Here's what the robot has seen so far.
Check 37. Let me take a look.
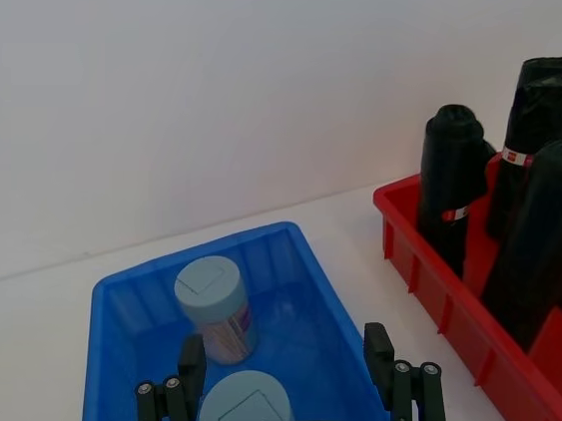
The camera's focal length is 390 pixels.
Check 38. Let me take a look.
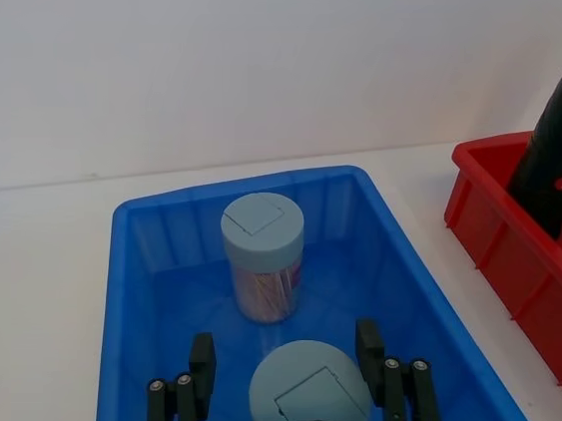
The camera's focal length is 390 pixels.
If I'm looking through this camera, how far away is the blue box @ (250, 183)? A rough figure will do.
27 centimeters

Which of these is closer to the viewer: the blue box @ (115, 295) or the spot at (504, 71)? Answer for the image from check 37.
The blue box @ (115, 295)

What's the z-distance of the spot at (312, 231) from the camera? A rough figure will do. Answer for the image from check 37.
44 centimeters

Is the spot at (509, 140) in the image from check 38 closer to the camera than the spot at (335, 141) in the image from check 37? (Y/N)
Y

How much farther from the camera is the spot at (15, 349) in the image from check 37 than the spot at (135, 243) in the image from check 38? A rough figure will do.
10 centimeters

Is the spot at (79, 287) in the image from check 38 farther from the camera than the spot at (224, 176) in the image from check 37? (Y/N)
N

